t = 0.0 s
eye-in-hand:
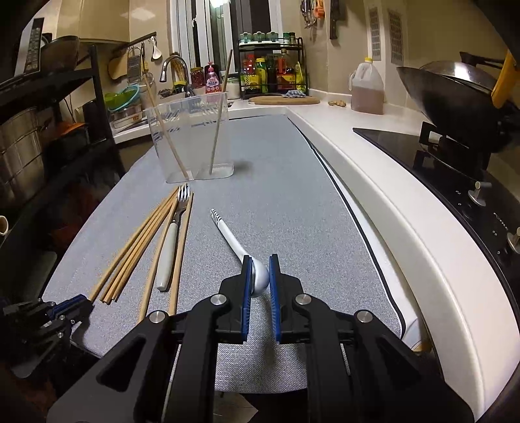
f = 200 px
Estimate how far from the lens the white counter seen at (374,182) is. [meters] about 0.210 metres
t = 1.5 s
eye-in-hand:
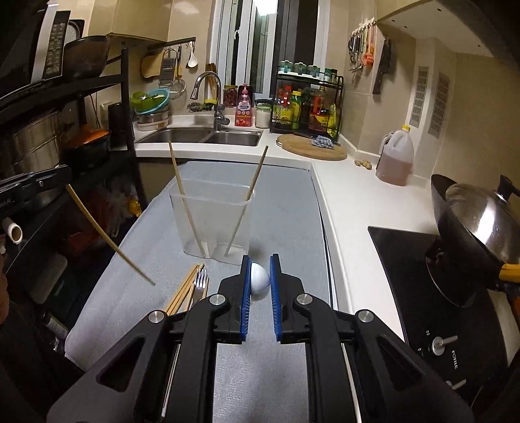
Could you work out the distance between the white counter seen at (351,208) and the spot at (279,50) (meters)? about 1.171 metres
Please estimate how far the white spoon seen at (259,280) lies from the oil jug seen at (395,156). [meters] about 0.767 metres
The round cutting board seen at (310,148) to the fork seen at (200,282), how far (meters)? about 0.724 metres
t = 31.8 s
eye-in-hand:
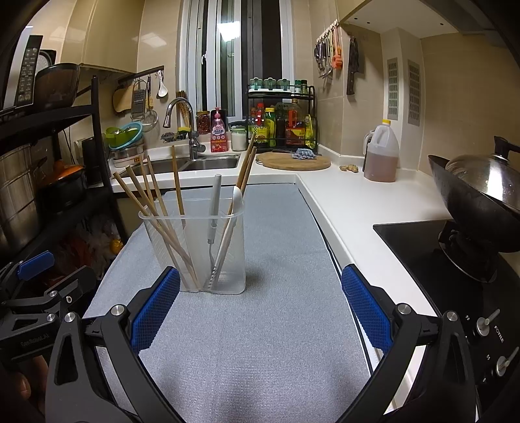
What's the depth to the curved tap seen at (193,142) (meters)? about 1.056 metres
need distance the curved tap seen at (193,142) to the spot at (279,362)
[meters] about 1.118 metres
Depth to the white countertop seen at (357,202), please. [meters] about 0.505 metres
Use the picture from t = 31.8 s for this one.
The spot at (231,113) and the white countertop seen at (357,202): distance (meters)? about 1.070 metres
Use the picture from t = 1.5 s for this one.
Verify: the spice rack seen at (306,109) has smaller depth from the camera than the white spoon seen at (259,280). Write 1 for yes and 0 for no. 0
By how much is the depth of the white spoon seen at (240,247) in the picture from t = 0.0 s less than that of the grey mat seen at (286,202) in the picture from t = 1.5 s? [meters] 0.385 metres
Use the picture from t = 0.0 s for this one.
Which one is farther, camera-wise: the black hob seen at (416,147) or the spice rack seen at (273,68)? the spice rack
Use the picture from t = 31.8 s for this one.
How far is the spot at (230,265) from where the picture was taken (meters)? about 0.299 metres
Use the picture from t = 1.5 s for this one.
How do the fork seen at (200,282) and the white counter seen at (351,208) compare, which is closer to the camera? the fork
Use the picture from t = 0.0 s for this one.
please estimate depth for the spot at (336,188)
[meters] about 0.299 metres
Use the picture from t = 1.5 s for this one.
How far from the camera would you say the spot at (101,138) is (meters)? about 0.578 metres
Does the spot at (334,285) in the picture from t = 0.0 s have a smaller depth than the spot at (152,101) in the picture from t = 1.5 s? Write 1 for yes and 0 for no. 1
